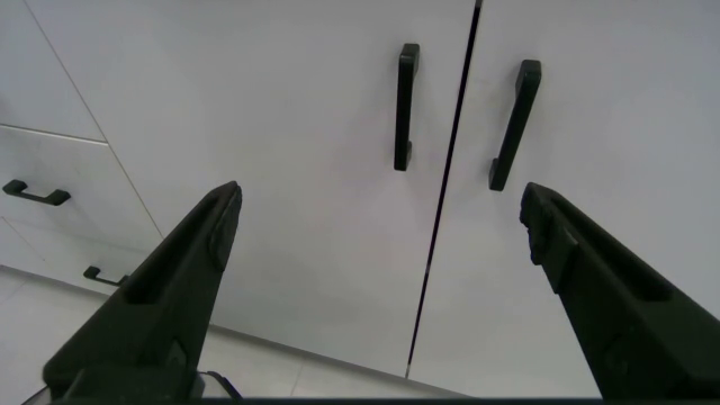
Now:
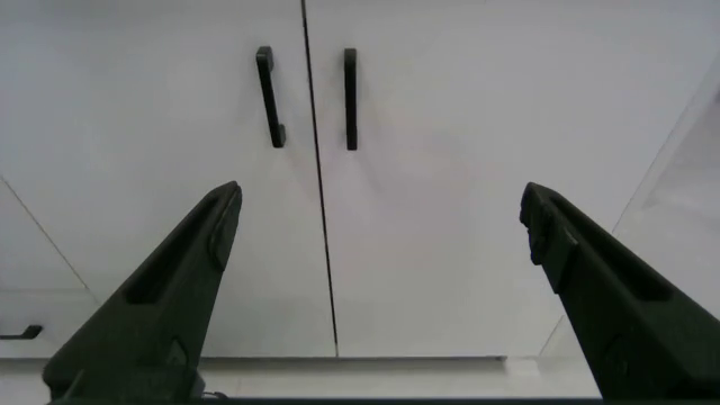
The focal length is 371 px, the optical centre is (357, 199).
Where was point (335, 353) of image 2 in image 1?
[405, 374]
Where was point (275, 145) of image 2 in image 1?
[396, 166]
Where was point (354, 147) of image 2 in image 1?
[501, 186]
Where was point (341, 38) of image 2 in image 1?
[522, 45]
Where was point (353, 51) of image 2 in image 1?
[537, 65]
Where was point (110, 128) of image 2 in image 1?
[213, 118]
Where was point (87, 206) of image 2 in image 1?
[180, 190]
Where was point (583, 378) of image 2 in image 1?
out of view
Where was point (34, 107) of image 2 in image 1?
[140, 86]
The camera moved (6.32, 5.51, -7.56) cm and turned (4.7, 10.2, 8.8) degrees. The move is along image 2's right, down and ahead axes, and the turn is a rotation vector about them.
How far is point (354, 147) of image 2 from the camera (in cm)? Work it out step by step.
Same point in image 1: (501, 186)
Lens distortion: small
With the camera's turn undone = (501, 186) rotated by (-4.7, -10.2, -8.8) degrees = (428, 200)
Parallax in x = 428 - 354 = 74 px
Pixels from centre = 428 - 357 = 71 px
Depth = (focal length * move right - pixels from centre * move ahead) / parallax = (371 * 6.32 - 71 * (-7.56)) / 74 = (2344.72 - (-536.76)) / 74 = 2881.48 / 74 = 38.9 cm
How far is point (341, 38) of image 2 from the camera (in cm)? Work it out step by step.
Same point in image 1: (522, 45)
Lens distortion: small
With the camera's turn undone = (522, 45) rotated by (-4.7, -10.2, -8.8) degrees = (424, 70)
Parallax in x = 424 - 341 = 83 px
Pixels from centre = 424 - 357 = 67 px
Depth = (focal length * move right - pixels from centre * move ahead) / parallax = (371 * 6.32 - 67 * (-7.56)) / 83 = (2344.72 - (-506.52)) / 83 = 2851.24 / 83 = 34.4 cm
